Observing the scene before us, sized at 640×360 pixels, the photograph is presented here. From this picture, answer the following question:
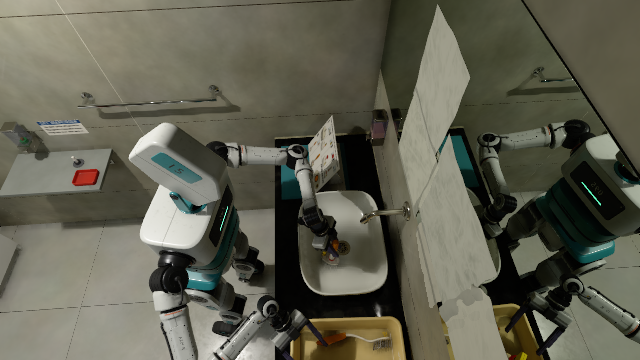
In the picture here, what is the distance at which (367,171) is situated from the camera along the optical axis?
1833 millimetres

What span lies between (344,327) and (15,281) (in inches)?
90.97

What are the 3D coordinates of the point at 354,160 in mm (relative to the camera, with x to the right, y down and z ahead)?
(181, -102, 1872)

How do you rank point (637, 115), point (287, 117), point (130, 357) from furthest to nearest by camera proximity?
point (130, 357), point (287, 117), point (637, 115)

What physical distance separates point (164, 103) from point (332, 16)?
0.825 metres

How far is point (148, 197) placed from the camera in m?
2.381

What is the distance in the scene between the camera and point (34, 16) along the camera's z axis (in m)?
1.296

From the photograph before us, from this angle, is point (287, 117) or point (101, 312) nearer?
point (287, 117)

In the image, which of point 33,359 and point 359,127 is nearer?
point 359,127

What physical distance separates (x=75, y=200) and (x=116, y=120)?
945 millimetres

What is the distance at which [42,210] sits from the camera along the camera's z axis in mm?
2427

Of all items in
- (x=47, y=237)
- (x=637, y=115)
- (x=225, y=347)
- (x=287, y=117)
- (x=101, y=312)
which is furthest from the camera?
(x=47, y=237)

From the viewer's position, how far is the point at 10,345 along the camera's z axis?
7.033ft

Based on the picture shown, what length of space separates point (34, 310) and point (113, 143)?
1.285 meters

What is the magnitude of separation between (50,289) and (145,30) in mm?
1933

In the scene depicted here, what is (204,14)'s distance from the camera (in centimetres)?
133.4

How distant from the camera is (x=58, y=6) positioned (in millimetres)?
1272

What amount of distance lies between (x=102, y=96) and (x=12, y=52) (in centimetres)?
33.5

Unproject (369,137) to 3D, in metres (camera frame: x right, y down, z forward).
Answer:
(0.227, -0.195, 1.636)

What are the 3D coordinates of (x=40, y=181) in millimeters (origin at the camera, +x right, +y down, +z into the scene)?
(-1427, 8, 1822)

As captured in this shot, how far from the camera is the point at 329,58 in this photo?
60.64 inches

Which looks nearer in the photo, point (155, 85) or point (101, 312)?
point (155, 85)

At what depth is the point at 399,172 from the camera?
4.567 ft
